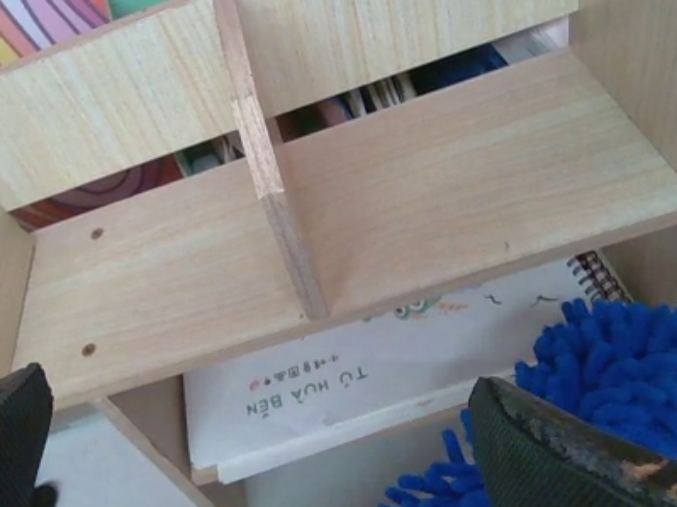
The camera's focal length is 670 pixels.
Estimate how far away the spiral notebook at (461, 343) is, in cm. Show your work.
True span ≈ 29.8 cm
Opposite edges: (189, 434), (624, 290)
Apparent span = √((624 − 189)² + (434 − 290)²) = 458 px
Distance = focal length × true span ÷ apparent span = 670 × 29.8 ÷ 458 = 43.6 cm
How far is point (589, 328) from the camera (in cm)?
29.7
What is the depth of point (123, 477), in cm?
61.8
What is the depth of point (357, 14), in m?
0.359
